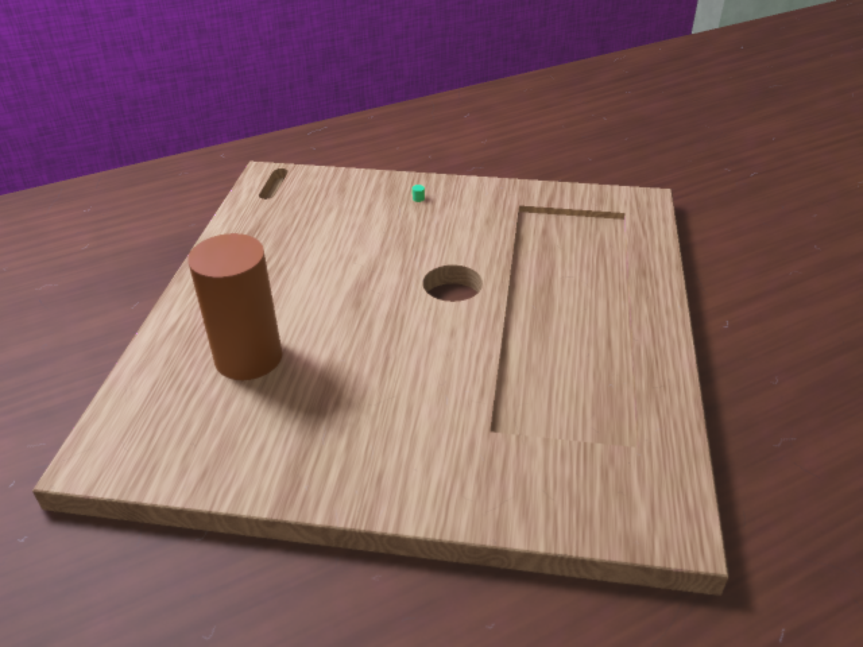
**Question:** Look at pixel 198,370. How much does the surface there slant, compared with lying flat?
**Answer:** 0°

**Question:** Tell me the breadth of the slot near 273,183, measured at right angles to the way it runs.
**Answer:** 0.3 inches

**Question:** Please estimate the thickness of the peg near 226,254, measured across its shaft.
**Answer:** 1.0 inches

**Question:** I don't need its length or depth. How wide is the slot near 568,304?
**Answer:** 1.9 inches

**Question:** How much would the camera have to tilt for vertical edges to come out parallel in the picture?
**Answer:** 40°

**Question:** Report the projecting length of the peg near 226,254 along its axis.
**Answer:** 1.9 inches

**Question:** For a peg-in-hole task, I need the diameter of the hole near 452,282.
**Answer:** 1.0 inches

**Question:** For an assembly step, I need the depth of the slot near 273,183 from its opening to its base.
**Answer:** 0.2 inches

